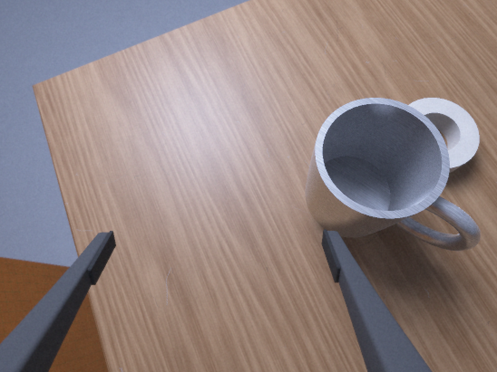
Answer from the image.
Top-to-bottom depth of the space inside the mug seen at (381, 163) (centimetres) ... 7.3 centimetres
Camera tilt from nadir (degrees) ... 18 degrees
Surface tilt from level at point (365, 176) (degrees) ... 0 degrees
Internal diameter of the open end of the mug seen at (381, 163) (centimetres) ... 6.3 centimetres
